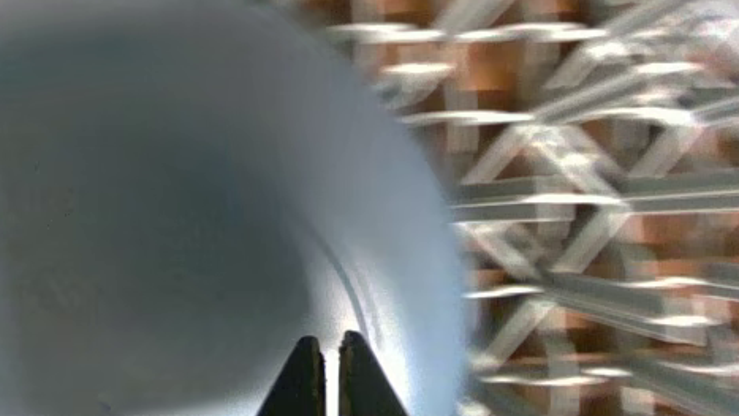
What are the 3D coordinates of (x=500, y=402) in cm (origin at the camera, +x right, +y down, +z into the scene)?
(5.7, 8.5, 23.3)

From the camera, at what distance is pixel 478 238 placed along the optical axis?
0.23 metres

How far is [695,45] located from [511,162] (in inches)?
4.31

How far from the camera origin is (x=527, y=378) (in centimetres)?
23.6

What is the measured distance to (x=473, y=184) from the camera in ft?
0.77

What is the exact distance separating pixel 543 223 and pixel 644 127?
0.07 meters

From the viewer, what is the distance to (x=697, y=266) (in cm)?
25.2

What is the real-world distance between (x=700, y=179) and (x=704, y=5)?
0.08 metres

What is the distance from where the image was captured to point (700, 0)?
0.25m

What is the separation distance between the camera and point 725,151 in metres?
0.26

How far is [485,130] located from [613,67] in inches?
2.70

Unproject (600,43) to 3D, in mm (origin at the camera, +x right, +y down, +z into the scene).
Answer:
(106, -76, 244)

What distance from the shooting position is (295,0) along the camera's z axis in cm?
22.1

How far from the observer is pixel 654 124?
24.9 centimetres

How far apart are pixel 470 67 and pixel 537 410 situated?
15.5 cm

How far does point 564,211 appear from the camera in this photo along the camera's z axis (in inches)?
9.42

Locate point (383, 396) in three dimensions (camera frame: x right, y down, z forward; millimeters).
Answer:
(2, 25, 70)
